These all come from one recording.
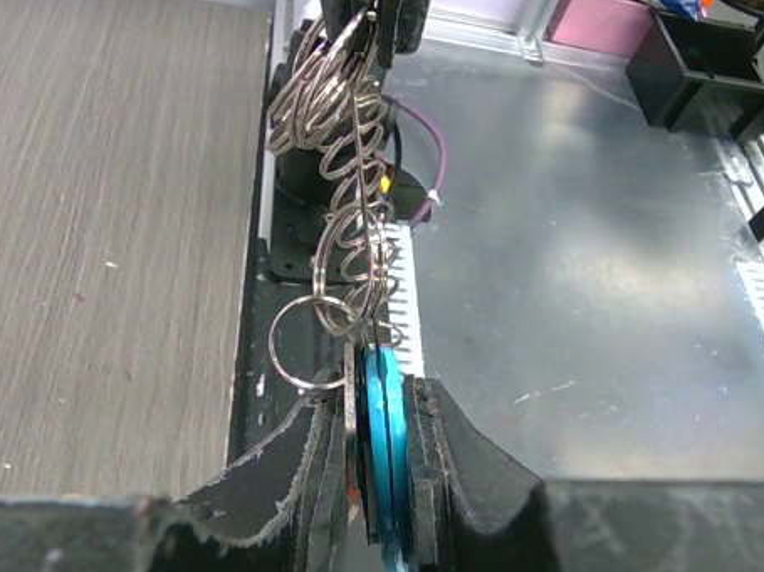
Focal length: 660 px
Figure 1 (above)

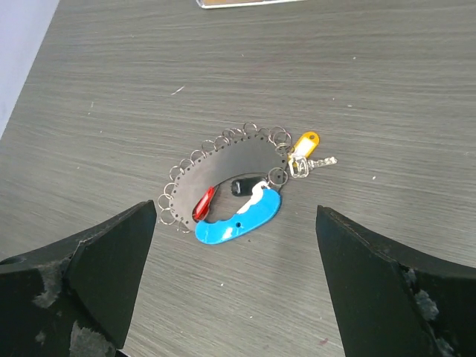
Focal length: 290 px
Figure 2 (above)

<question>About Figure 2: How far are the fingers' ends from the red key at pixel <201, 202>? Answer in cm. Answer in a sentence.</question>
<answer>The gap between the jaw tips and the red key at pixel <201, 202> is about 22.8 centimetres.</answer>
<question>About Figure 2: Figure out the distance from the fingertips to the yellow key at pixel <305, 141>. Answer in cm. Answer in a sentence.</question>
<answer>From the fingertips, the distance to the yellow key at pixel <305, 141> comes to 22.1 centimetres.</answer>
